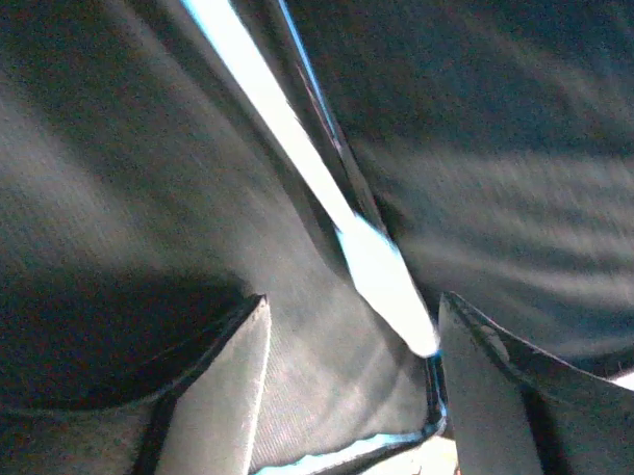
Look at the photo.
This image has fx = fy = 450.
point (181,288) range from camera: 14 cm
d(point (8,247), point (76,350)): 3 cm
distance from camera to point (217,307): 15 cm
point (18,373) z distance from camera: 11 cm
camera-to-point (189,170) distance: 14 cm
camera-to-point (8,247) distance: 11 cm
